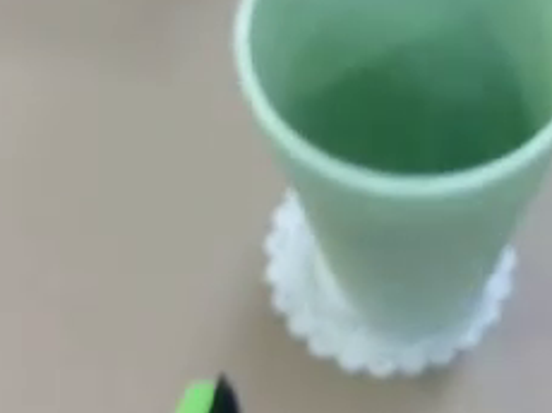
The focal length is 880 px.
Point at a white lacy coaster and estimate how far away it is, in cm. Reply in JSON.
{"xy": [318, 315], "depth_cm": 33.6}
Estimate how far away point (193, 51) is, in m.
0.40
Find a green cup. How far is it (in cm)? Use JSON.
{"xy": [414, 27], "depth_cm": 27.2}
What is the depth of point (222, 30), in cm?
40.1
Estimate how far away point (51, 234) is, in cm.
35.1
